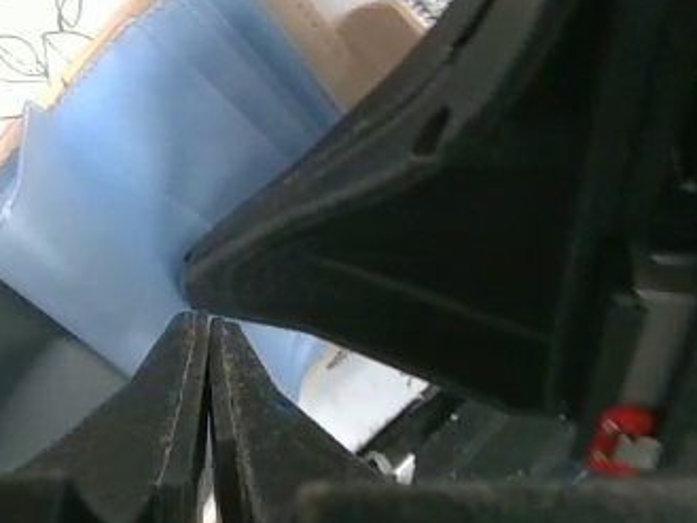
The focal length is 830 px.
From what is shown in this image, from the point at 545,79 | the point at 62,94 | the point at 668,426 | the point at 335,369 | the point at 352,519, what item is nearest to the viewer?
the point at 352,519

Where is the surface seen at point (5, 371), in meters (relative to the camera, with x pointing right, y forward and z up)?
(-0.073, 0.170, -0.024)

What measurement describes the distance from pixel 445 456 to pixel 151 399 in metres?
0.190

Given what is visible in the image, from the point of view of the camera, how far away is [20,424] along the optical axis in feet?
0.570

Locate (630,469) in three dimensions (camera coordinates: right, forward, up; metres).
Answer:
(0.048, 0.153, -0.036)

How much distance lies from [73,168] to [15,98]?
19mm

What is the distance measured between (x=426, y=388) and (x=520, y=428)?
0.174 ft

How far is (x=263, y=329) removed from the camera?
0.203m

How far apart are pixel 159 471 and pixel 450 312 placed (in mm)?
89

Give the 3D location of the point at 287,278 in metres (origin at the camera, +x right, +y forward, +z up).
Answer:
(-0.013, 0.169, -0.003)

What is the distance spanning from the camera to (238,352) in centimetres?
12.3

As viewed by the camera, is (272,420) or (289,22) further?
(289,22)

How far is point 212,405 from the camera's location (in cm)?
10.2

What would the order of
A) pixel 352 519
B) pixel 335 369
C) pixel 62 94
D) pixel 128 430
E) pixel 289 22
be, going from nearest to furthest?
pixel 352 519, pixel 128 430, pixel 62 94, pixel 289 22, pixel 335 369

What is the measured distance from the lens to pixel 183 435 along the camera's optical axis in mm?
90

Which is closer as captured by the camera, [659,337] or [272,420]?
[272,420]

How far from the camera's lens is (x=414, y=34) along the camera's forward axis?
210 millimetres

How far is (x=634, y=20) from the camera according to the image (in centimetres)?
10.1

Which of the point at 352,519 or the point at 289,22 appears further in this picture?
the point at 289,22

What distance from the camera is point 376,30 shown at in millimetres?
211

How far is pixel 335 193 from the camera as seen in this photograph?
0.147 m

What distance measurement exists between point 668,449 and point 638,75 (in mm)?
69

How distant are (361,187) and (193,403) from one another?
55mm
